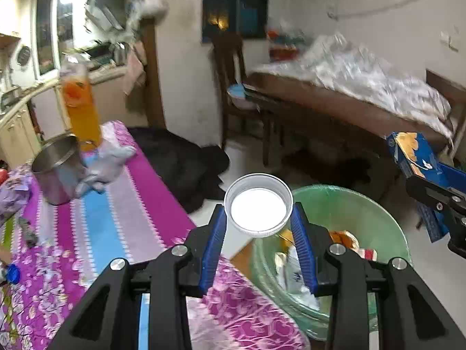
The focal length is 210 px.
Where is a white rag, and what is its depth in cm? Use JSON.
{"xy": [109, 163], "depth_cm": 34.6}
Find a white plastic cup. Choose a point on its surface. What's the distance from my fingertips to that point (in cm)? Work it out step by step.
Where the fingertips would meet: pixel (259, 214), depth ≈ 13.1 cm
White plastic cup: pixel (258, 209), depth ≈ 12.8 cm
Ahead = object depth − fingertip depth = 12.8 − 13.1 = -0.3 cm
Right of the fingertips ≈ -0.1 cm
Down from the fingertips ≈ -0.4 cm
Distance = √(ahead² + right² + down²) = √((-0.3)² + (-0.1)² + (-0.4)²) = 0.5 cm
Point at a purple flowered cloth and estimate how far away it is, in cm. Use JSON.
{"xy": [119, 225], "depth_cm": 27.1}
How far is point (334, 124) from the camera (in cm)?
64.1
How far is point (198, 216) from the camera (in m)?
1.22
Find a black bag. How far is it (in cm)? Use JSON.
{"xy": [185, 166], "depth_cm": 132.6}
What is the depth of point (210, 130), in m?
1.78
